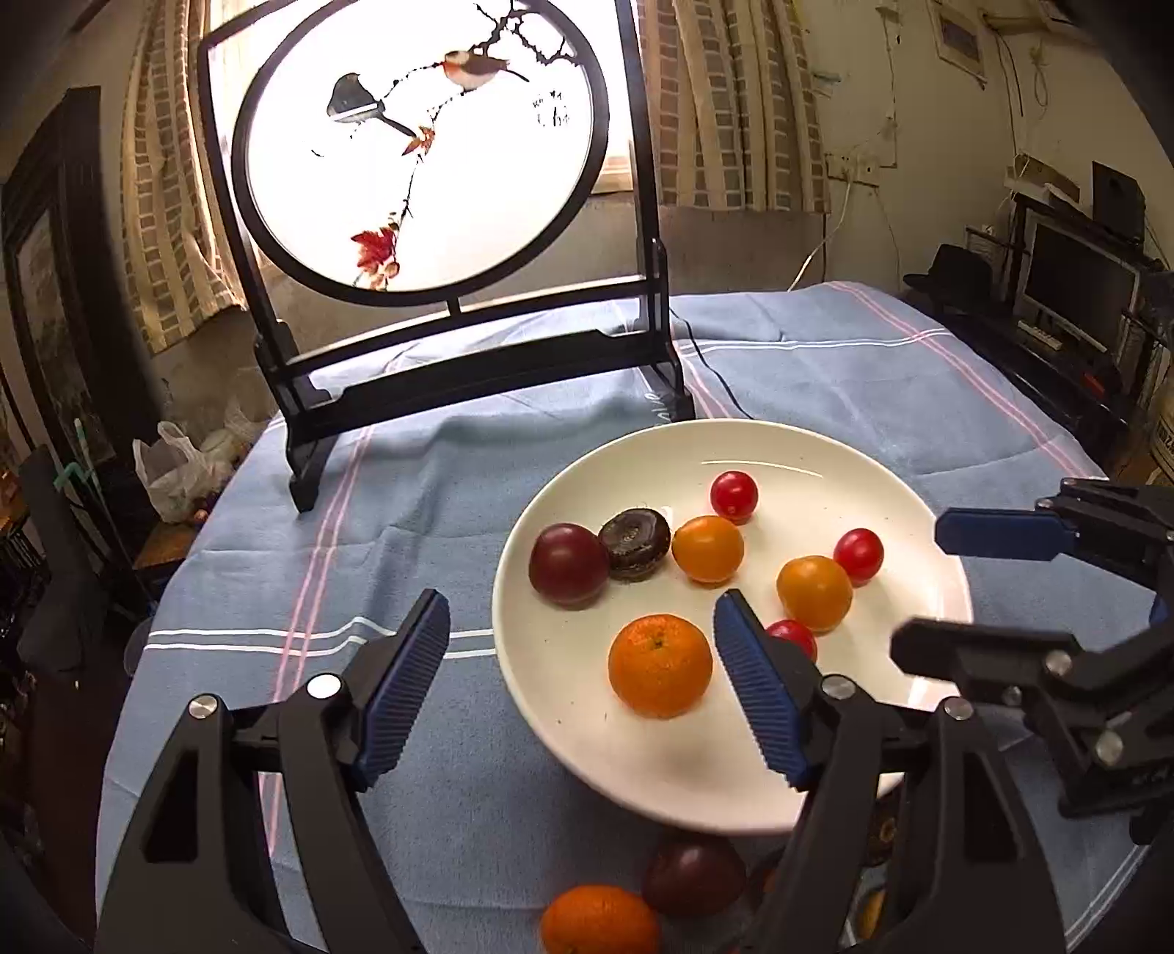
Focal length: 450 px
Between the round painted screen at x=426, y=162 and the dark plum at x=569, y=566, the one that comes first in depth is the dark plum.
Of the brown wrinkled fruit at x=635, y=534 and the white plate at x=588, y=742, the camera is farther from the brown wrinkled fruit.
A gripper closing on the dark plum at x=569, y=566 needs an opening of about forty-two millimetres.
In the real scene, the brown wrinkled fruit at x=635, y=534 and the dark plum at x=569, y=566 are separated by forty-four millimetres, point to point.
